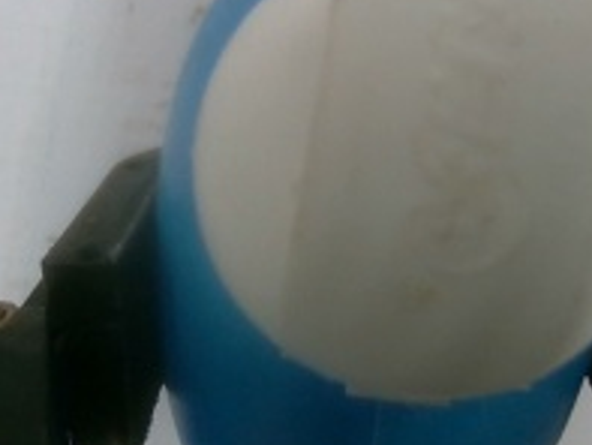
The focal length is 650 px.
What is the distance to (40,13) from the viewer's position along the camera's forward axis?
297 millimetres

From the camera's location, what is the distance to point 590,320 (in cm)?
6.6

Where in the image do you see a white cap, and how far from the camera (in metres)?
[428, 127], 0.056 metres

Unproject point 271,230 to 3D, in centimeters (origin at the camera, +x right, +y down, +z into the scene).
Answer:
(-0.2, 0.1, 6.4)

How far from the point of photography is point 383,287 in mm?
61

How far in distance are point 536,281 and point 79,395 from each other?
0.05 m

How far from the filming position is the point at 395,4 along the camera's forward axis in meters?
0.06

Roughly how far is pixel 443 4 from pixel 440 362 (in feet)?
0.11

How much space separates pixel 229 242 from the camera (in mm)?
66

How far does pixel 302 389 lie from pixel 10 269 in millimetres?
263

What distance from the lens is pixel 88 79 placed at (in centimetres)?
29.7

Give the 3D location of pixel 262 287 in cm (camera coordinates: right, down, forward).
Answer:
(-0.3, 0.6, 6.5)

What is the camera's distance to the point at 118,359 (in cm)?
7.7

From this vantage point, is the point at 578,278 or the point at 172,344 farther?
the point at 172,344

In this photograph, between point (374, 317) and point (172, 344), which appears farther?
point (172, 344)

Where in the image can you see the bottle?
[320, 443]

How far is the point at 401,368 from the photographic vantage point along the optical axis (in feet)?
0.21

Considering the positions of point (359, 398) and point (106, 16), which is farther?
point (106, 16)

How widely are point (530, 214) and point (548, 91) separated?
0.44 inches
